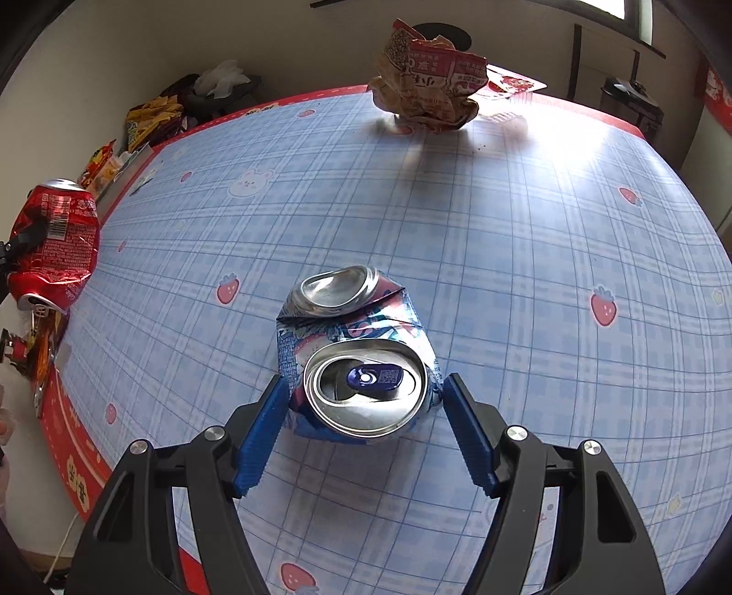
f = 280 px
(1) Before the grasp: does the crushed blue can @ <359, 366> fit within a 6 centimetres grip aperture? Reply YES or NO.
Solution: NO
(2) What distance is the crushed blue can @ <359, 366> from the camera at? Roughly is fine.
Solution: roughly 11 centimetres
